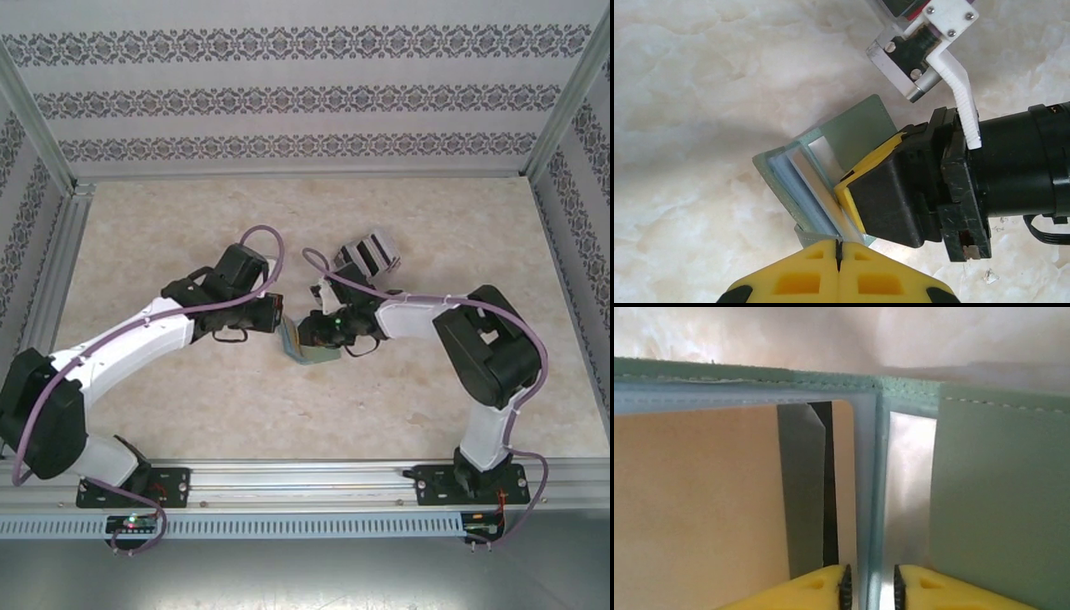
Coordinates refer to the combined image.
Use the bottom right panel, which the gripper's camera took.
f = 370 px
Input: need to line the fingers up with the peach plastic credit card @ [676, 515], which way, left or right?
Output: left
